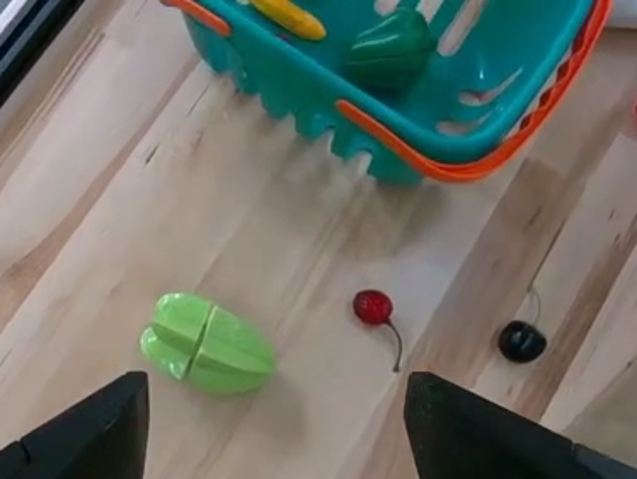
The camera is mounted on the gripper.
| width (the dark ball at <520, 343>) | 1.0 in |
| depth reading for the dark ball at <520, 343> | 13.1 in |
